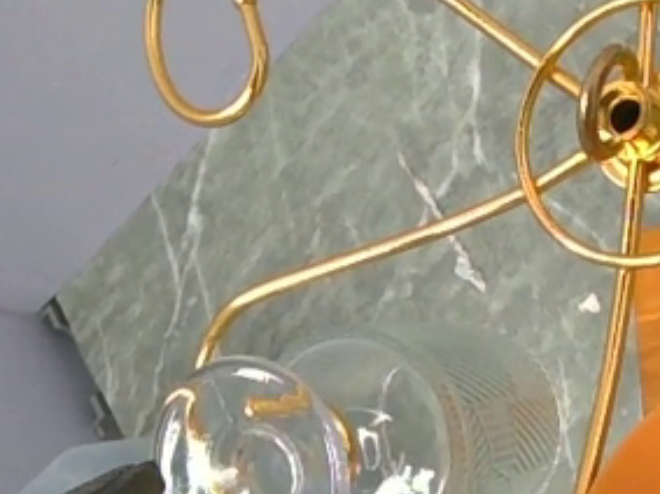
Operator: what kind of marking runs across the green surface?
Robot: white, marble-like veins
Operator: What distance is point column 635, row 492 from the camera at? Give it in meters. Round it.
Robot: 0.16
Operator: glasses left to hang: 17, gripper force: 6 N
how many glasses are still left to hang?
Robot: 17 glasses
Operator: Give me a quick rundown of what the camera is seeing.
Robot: A shiny gold metal rack with curved arms and rings stands over a green marble-look surface. Clear glassware sits at the bottom of the view, one piece with a ribbed or etched pattern. There's something orange at the right edge and a plain greyish area on the left.
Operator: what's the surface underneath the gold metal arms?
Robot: a green marble-look slab
